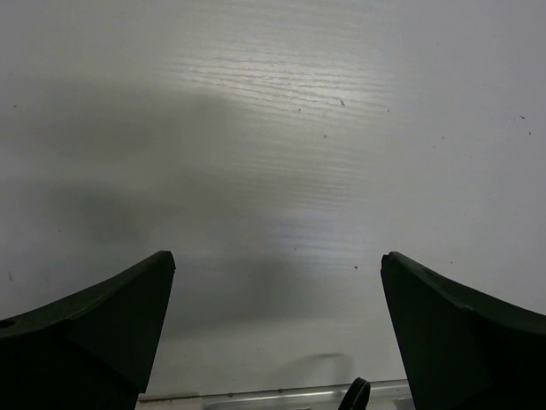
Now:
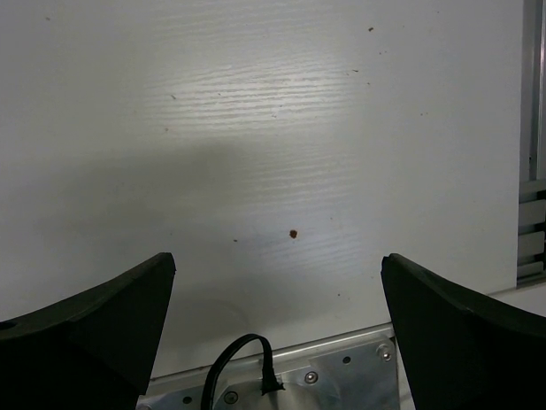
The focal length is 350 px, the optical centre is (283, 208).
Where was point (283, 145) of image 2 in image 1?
[433, 179]
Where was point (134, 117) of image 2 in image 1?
[297, 115]
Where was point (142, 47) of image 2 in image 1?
[327, 41]
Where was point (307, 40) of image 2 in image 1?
[489, 74]
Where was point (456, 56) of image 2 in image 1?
out of view
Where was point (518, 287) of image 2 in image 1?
out of view
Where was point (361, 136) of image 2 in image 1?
[506, 186]
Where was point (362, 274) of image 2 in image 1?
hidden
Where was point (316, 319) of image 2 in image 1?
hidden
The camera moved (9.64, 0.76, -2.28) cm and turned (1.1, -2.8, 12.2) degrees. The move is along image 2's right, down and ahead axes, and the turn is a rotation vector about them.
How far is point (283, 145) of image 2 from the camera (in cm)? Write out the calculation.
In image 1: (433, 179)
Lens distortion: small
Without the rotation = (433, 179) rotated by (-1.1, 2.8, -12.2) degrees = (444, 152)
Parallax in x = 444 - 283 = 161 px
Pixels from centre = 444 - 283 = 161 px
Depth = (focal length * move right - pixels from centre * move ahead) / parallax = (350 * 9.64 - 161 * (-2.28)) / 161 = (3374 - (-367.08)) / 161 = 3741.08 / 161 = 23.2 cm
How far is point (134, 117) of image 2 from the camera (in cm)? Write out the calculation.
In image 1: (297, 115)
Lens distortion: small
Without the rotation = (297, 115) rotated by (-1.1, 2.8, -12.2) degrees = (295, 119)
Parallax in x = 295 - 134 = 161 px
Pixels from centre = 295 - 283 = 12 px
Depth = (focal length * move right - pixels from centre * move ahead) / parallax = (350 * 9.64 - 12 * (-2.28)) / 161 = (3374 - (-27.36)) / 161 = 3401.36 / 161 = 21.1 cm
